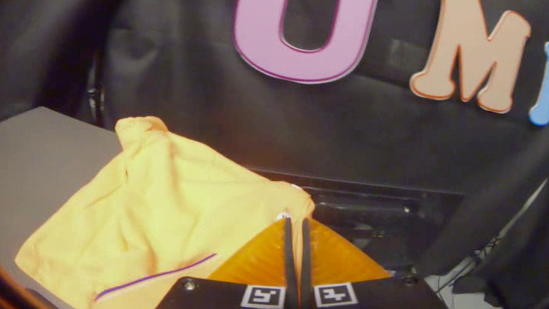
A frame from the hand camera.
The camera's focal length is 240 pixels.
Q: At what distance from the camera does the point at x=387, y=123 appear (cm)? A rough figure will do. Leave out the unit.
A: 46
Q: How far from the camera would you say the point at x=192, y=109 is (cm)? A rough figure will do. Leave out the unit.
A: 53
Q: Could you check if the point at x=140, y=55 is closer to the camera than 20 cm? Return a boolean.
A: False
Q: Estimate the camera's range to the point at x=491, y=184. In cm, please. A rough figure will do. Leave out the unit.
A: 52
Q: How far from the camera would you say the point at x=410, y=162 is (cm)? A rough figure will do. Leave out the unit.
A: 51
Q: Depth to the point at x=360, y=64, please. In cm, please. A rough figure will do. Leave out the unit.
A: 40
